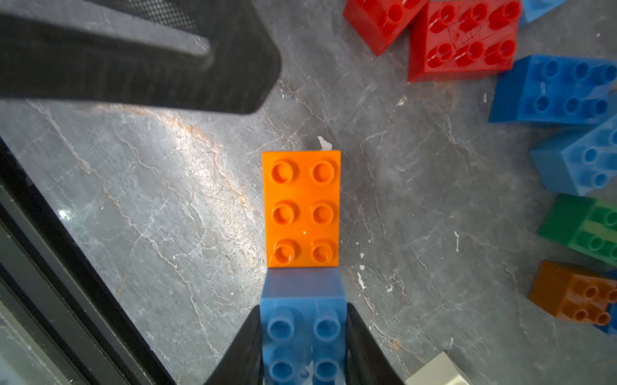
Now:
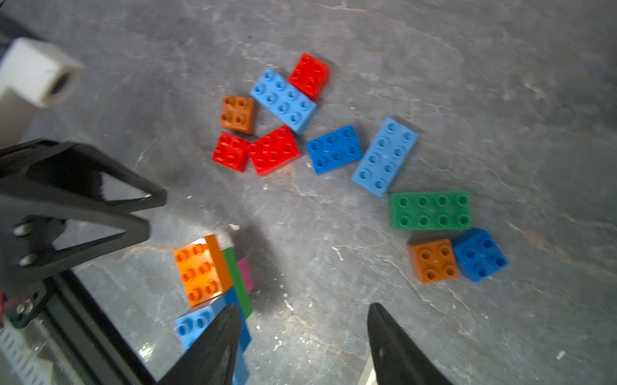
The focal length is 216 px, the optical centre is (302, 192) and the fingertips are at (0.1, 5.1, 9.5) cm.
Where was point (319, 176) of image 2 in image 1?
[490, 123]
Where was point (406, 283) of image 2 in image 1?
[514, 301]
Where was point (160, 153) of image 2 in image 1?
out of view
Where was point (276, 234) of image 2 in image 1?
[387, 182]
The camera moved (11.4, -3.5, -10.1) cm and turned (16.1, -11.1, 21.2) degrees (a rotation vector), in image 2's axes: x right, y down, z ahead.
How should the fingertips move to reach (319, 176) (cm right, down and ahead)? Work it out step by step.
Match in image 1: (490, 123)
Lens distortion: small
Corrected for the turn = (490, 123) rotated by (-16.1, 11.1, -21.2) degrees = (519, 102)
Shift in x = 519 - 319 = 200 px
Pixels from centre = 519 - 302 = 217 px
Depth = (focal length * move right - pixels from centre * move ahead) / shift = (216 * 11.4 - 217 * (-10.1)) / 200 = (2462.4 - (-2191.7)) / 200 = 4654.1 / 200 = 23.3 cm
Right of the camera = (x - centre x) * depth / focal length = (319 - 302) * 23.3 / 216 = 1.8 cm
Down from the camera = (y - centre y) * depth / focal length = (176 - 192) * 23.3 / 216 = -1.7 cm
From the fingertips = (right, down, depth) - fingertips = (1.8, -1.7, 23.3) - (0.1, 5.1, 9.5) = (1.7, -6.8, 13.8) cm
Would the fingertips close on that exact spot? no
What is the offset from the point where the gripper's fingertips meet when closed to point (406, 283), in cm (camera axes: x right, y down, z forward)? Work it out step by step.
Match in image 1: (514, 301)
Lens distortion: small
Corrected for the turn = (514, 301) rotated by (-16.1, 11.1, -21.2) degrees = (729, 294)
Shift in x = 729 - 406 = 323 px
Pixels from centre = 729 - 302 = 427 px
Depth = (focal length * move right - pixels from centre * move ahead) / shift = (216 * 11.4 - 427 * (-10.1)) / 323 = (2462.4 - (-4312.7)) / 323 = 6775.1 / 323 = 21.0 cm
Right of the camera ≈ 10.1 cm
Down from the camera ≈ 8.3 cm
From the fingertips = (right, down, depth) - fingertips = (10.1, 8.3, 21.0) - (0.1, 5.1, 9.5) = (10.0, 3.2, 11.5) cm
Would the fingertips close on that exact spot? no
